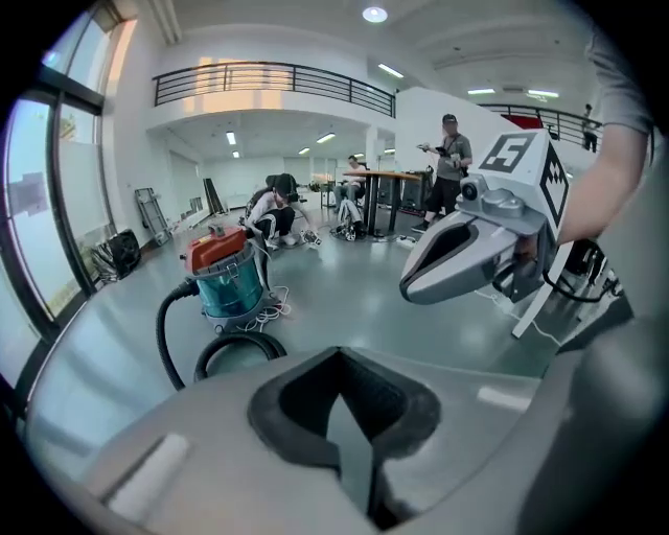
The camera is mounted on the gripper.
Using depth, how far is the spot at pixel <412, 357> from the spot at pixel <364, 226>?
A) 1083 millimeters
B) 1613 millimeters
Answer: B) 1613 millimeters
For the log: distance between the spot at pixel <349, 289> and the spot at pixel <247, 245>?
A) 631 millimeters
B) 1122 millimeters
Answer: A) 631 millimeters
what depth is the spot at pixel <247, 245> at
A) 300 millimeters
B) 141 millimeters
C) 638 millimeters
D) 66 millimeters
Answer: C) 638 millimeters
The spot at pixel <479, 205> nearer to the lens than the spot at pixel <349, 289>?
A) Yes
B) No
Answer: A) Yes
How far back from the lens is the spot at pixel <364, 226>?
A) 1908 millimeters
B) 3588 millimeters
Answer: A) 1908 millimeters
